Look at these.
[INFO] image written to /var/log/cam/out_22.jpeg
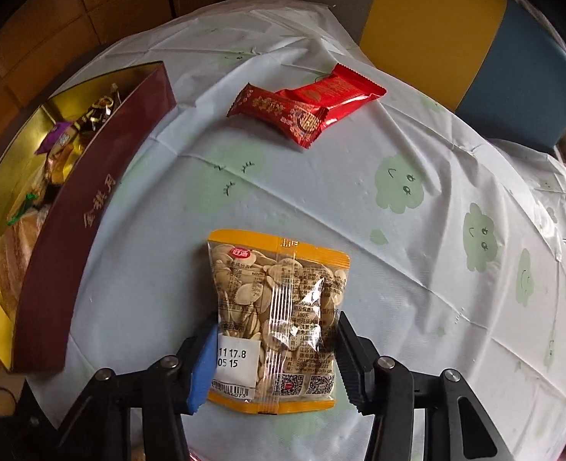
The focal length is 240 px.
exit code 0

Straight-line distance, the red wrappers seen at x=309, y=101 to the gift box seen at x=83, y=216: 186 millimetres.
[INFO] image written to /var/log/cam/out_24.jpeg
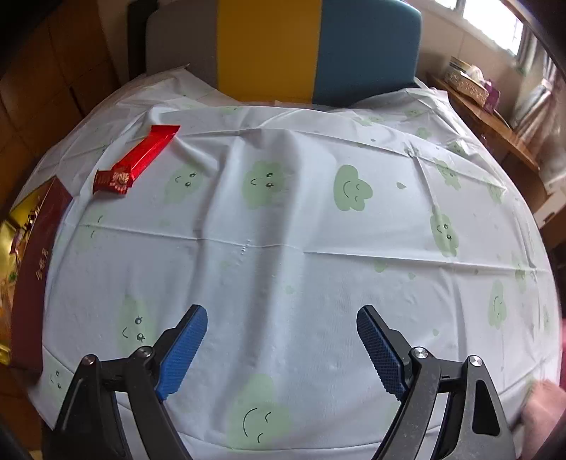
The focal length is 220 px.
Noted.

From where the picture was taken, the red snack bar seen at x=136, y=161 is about 217 millimetres away.
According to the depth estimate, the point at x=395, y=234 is 196 millimetres from the camera.
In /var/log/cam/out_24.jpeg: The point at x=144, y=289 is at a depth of 163 millimetres.
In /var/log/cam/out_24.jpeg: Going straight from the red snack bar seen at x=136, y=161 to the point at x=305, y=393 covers 307 millimetres.
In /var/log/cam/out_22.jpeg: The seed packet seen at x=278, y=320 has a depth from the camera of 100 millimetres.
